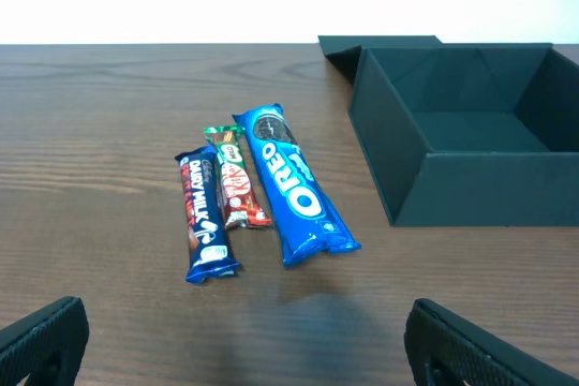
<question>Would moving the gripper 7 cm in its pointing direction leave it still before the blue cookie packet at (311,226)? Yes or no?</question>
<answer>yes</answer>
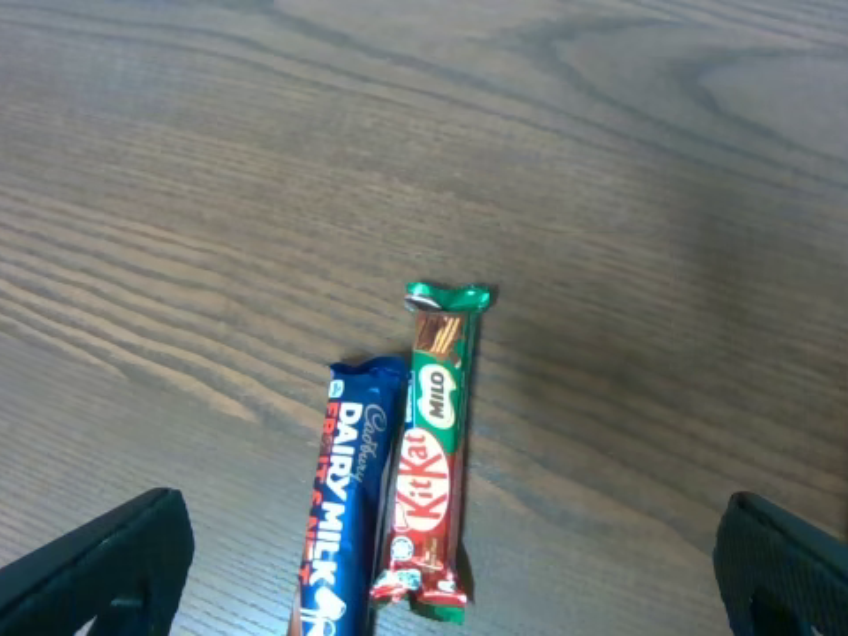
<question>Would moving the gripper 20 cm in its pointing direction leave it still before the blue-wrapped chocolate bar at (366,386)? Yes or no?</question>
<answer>no</answer>
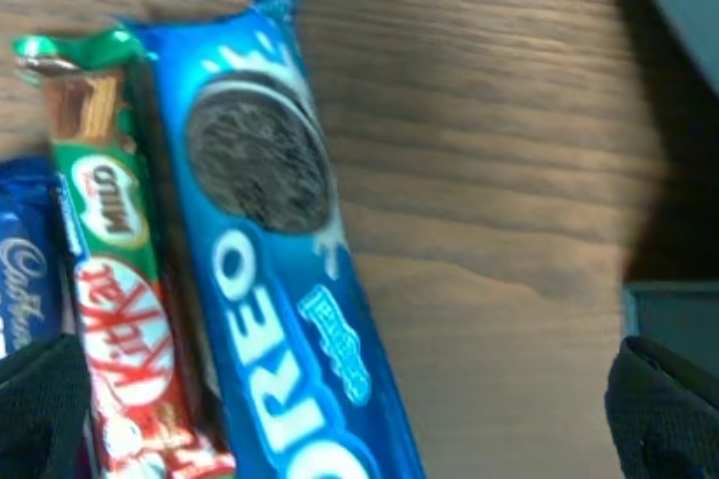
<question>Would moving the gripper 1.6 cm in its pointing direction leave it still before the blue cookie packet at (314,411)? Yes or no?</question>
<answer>yes</answer>
